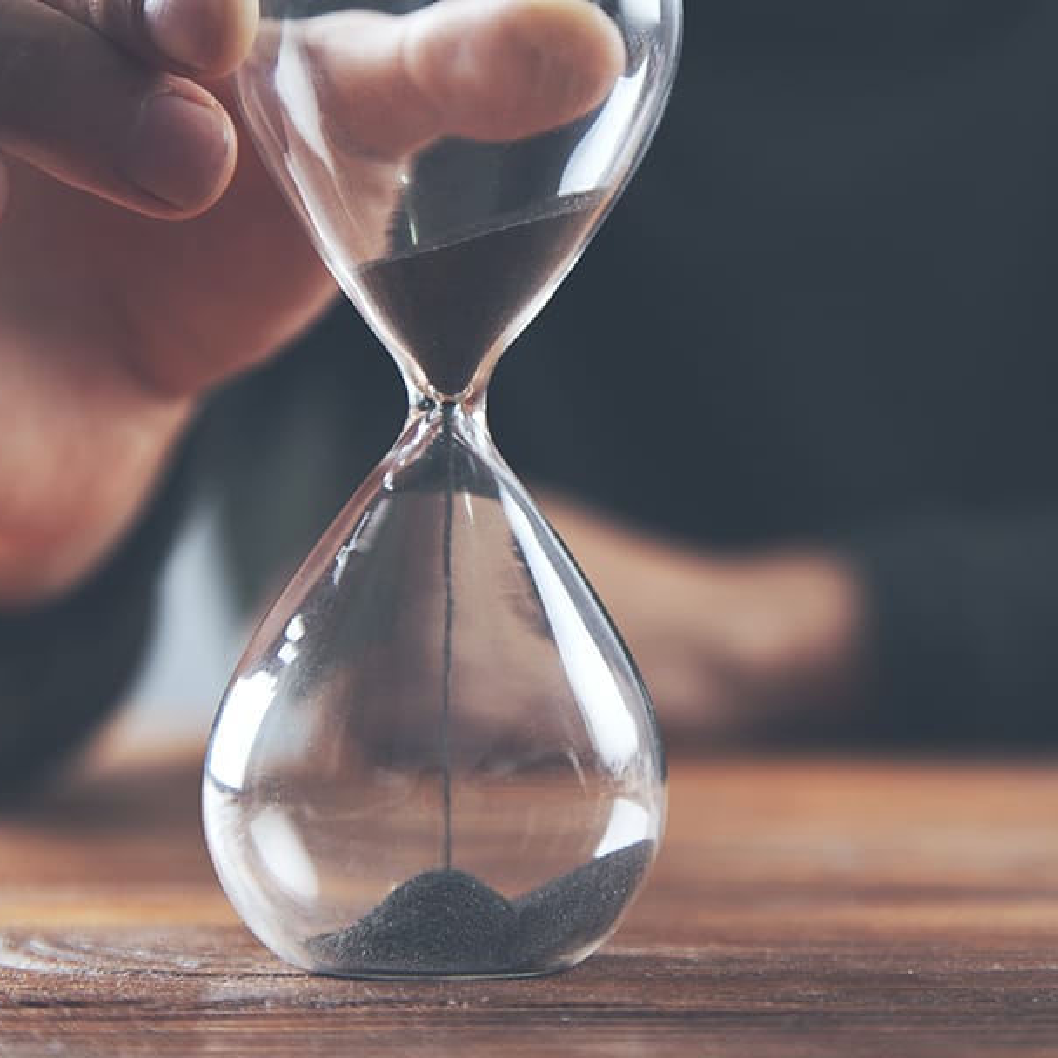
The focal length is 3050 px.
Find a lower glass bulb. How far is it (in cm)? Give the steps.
Location: (434, 735)
Edge pixels: (421, 973), (455, 406)
Size in the image = √((455 − 421)² + (973 − 406)²) = 568 px
Physical size ≈ 7.4 cm
Depth = focal length × physical size / size in the image = 3050 × 7.4 / 568 = 39.7 cm
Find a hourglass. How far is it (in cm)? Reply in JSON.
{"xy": [437, 564], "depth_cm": 40.3}
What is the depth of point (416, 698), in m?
0.40
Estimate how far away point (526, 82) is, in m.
0.39
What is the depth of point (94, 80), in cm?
41.7
